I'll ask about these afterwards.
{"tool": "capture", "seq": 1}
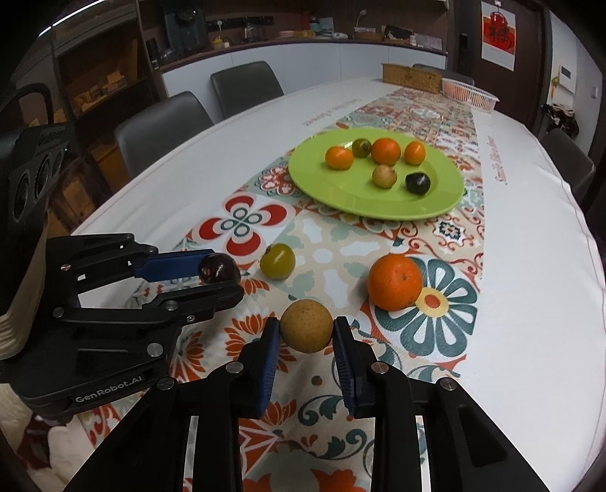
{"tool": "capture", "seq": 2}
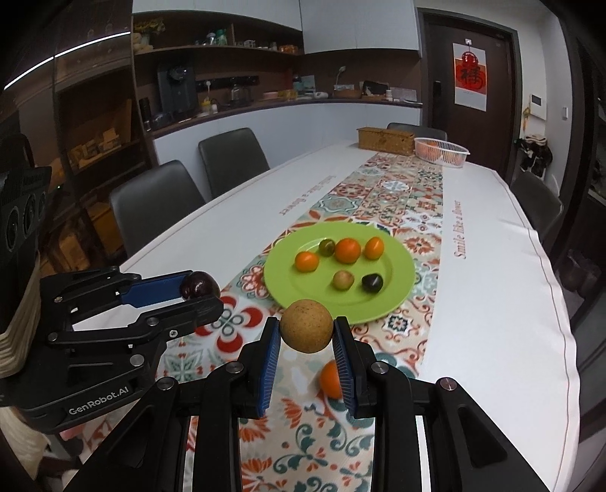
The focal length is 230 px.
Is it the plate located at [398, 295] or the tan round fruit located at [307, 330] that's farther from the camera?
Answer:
The plate is further.
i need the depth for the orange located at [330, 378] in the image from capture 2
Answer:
About 193 millimetres.
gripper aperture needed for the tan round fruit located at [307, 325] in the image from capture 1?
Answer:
My estimate is 26 millimetres.
